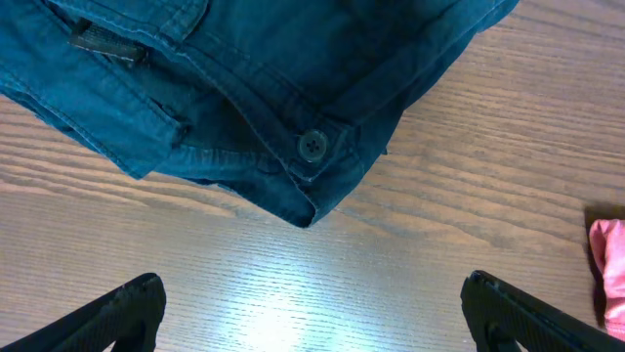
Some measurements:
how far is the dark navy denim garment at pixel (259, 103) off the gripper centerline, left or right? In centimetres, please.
left 2.7 cm
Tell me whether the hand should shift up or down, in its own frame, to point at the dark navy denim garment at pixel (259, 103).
up
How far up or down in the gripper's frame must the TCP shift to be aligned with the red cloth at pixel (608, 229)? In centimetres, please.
down 8.5 cm
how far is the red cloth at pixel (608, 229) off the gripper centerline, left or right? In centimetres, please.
right 24.9 cm
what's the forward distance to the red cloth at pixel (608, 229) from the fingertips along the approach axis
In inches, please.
5.9 in
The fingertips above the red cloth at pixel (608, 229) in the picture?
no
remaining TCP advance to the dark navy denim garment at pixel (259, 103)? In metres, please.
0.085 m
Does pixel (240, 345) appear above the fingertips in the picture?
no
